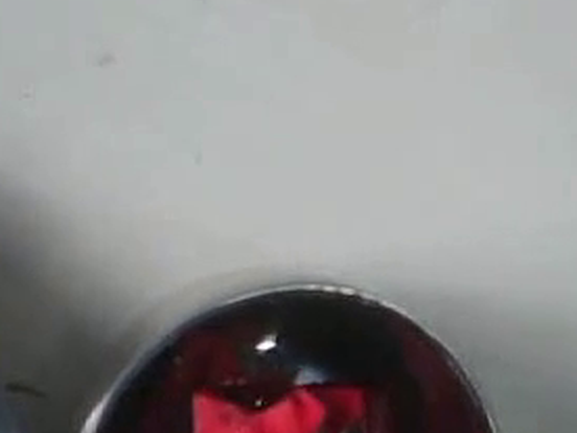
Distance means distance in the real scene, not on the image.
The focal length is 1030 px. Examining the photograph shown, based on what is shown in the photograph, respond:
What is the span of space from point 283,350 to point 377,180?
0.063m

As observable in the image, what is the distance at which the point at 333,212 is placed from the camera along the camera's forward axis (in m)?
0.239

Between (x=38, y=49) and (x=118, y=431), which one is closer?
(x=118, y=431)

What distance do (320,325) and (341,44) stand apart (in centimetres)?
8.6

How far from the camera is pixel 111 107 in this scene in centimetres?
23.6

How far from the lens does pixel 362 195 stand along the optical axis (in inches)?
9.47

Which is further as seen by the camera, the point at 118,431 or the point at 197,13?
the point at 197,13

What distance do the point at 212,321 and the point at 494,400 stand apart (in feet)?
0.333

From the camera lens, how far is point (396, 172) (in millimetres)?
242

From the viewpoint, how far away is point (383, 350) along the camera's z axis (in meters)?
0.182

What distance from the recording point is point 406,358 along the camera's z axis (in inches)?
6.97

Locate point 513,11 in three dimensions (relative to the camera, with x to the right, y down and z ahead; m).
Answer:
(0.055, -0.050, 0.249)

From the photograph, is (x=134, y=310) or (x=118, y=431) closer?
(x=118, y=431)

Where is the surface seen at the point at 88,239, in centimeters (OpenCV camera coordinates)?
(-4.3, 0.5, 23.3)

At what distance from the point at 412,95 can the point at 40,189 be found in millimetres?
87

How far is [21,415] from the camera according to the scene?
22.8cm

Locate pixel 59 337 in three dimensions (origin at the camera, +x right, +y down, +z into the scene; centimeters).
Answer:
(-4.9, 2.7, 23.0)

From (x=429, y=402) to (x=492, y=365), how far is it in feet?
0.209

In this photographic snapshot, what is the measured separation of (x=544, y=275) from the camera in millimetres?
244

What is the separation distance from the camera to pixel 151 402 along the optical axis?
0.573 feet

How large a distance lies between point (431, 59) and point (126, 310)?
0.092m
